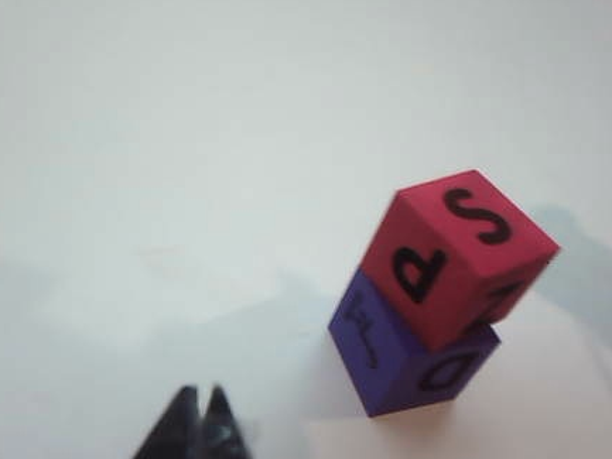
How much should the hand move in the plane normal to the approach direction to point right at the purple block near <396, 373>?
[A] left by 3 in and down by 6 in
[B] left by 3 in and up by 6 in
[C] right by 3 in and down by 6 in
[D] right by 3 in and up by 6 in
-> C
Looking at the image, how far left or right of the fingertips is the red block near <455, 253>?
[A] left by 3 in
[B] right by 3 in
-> B
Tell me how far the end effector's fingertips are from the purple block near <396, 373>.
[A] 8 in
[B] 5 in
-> A
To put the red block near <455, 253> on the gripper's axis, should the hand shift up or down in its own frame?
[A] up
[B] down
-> B
